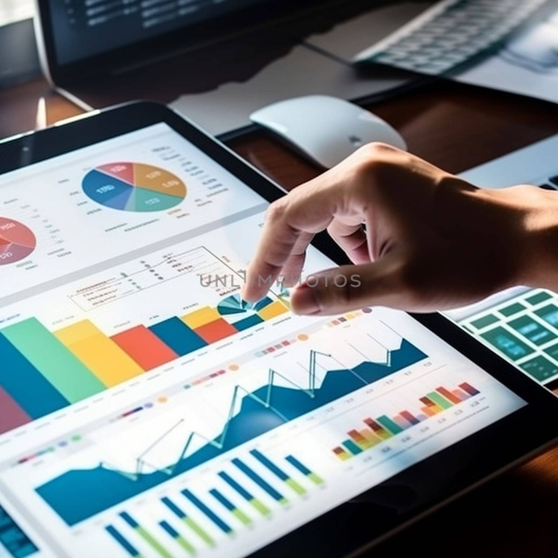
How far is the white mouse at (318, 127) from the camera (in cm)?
101.0
